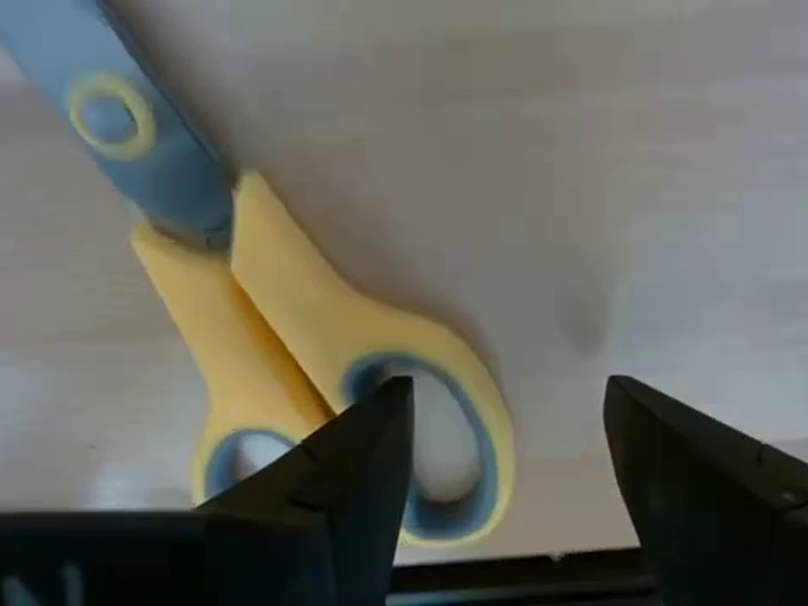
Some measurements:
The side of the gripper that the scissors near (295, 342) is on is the left.
